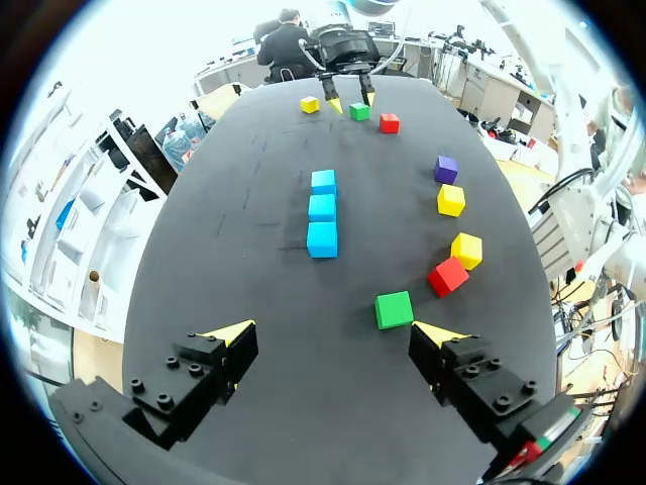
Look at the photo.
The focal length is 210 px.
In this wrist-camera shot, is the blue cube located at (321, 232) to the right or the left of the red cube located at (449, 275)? left
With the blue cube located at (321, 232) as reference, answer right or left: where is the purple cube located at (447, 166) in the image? right
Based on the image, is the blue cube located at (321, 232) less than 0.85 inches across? no
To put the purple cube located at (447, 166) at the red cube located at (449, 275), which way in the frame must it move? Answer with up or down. down
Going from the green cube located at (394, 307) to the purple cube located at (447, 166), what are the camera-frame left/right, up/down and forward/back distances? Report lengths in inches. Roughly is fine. right: 4, up: 7, forward: 3
